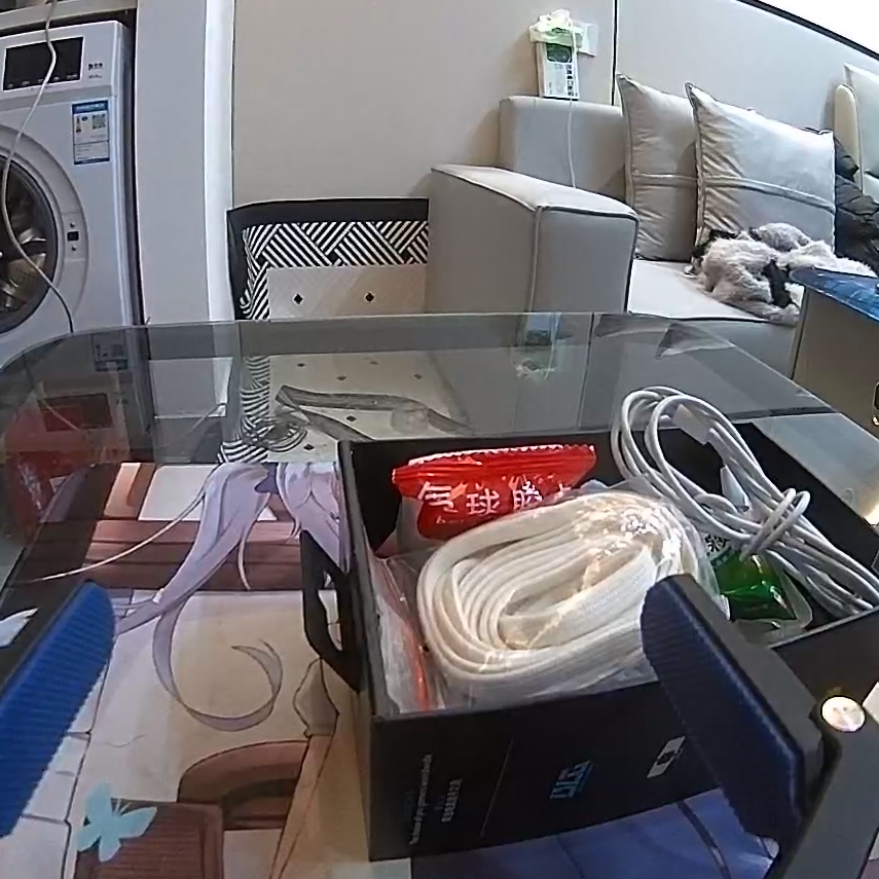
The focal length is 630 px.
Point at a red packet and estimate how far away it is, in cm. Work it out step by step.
Pixel: (487, 495)
Opposite edges: (418, 502), (586, 443)
Size in pixels = sqrt((586 - 418)^2 + (502 - 443)^2) = 178 px
Real size ≈ 5.6 cm
Distance from the camera = focal length * real size / size in pixels = 630 * 5.6 / 178 = 19.8 cm
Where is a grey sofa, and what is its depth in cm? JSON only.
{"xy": [590, 227], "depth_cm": 91.5}
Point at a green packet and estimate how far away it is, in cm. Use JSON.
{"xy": [755, 592], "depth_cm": 17.4}
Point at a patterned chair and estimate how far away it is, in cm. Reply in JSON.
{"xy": [333, 258], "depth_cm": 165.2}
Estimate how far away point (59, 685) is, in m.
0.083
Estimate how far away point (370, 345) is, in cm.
56.5
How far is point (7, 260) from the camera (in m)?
1.011
